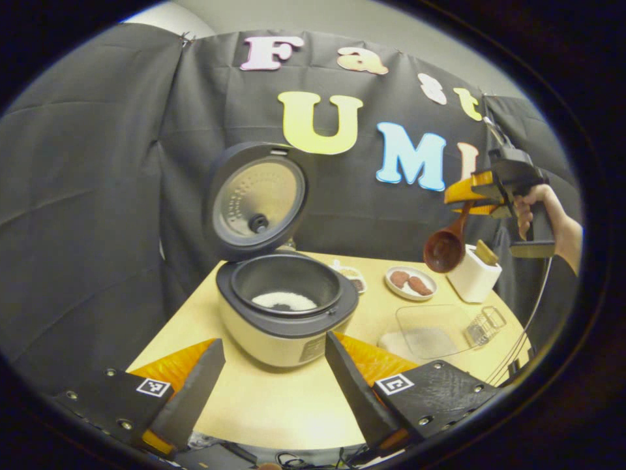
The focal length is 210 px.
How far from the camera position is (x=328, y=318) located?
1.041 feet

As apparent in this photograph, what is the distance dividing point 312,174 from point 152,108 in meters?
0.854

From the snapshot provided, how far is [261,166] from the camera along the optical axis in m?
0.356

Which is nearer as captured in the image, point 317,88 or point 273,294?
point 273,294

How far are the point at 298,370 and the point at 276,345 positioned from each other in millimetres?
138

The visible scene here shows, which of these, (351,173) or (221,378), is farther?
(351,173)

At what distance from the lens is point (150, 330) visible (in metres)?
0.643

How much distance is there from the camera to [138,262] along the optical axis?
627mm

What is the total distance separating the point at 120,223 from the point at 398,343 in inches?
38.88

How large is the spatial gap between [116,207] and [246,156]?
0.635 m

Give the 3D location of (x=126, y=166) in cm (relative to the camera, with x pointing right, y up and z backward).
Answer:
(-69.3, 31.8, -52.0)

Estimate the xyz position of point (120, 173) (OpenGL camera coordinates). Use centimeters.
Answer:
(-69.9, 27.9, -49.9)

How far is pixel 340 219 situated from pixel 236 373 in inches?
30.06

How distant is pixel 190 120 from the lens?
681 millimetres

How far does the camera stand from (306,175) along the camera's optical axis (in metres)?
0.435

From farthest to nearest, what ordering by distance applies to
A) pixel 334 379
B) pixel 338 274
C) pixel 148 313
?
pixel 148 313, pixel 338 274, pixel 334 379

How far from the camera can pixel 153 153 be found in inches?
25.50

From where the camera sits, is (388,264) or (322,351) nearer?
(322,351)

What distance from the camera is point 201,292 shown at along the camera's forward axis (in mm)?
539

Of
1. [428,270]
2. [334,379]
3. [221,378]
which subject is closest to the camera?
[221,378]

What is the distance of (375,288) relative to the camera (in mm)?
701

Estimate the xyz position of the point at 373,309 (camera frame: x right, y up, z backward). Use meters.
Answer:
(0.194, -0.250, -0.582)

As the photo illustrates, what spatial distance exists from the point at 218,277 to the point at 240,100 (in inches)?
34.14
